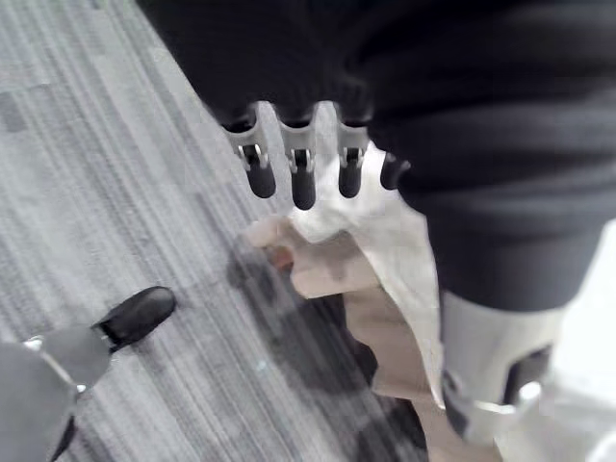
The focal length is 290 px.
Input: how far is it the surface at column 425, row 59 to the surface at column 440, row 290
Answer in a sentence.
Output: The surface at column 425, row 59 and the surface at column 440, row 290 sit about 5.4 cm from each other.
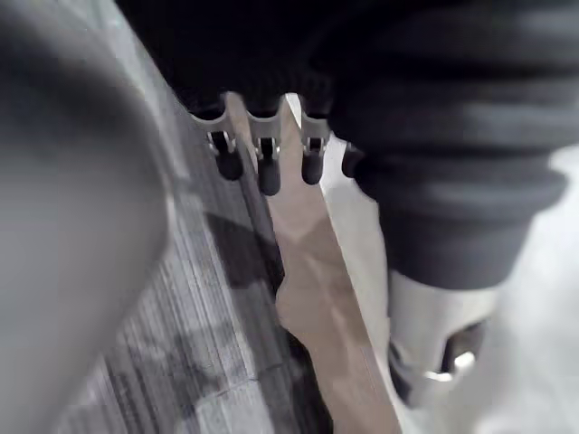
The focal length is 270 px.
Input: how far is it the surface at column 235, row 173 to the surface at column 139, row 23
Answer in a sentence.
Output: The surface at column 235, row 173 and the surface at column 139, row 23 sit about 10.1 cm from each other.
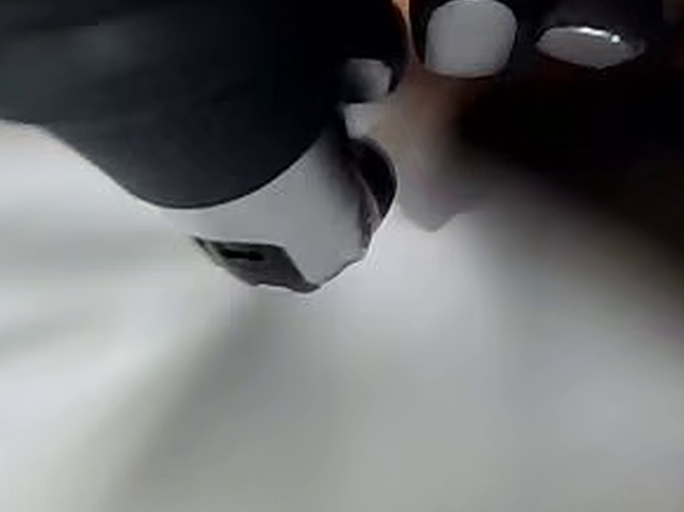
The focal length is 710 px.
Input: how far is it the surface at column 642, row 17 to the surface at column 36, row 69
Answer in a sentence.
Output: The surface at column 642, row 17 and the surface at column 36, row 69 sit about 9.0 cm from each other.
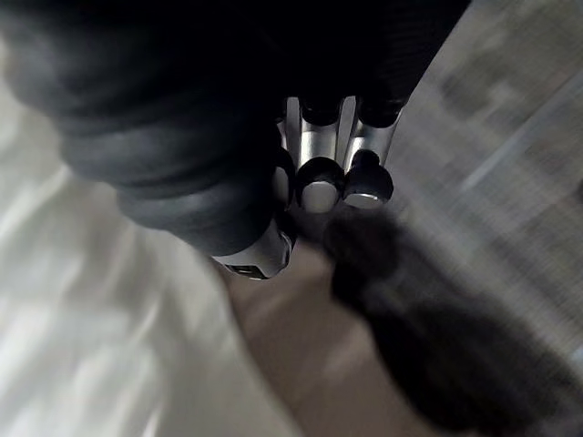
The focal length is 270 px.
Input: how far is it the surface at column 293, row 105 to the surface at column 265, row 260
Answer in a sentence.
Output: The surface at column 293, row 105 and the surface at column 265, row 260 sit about 9.0 cm from each other.
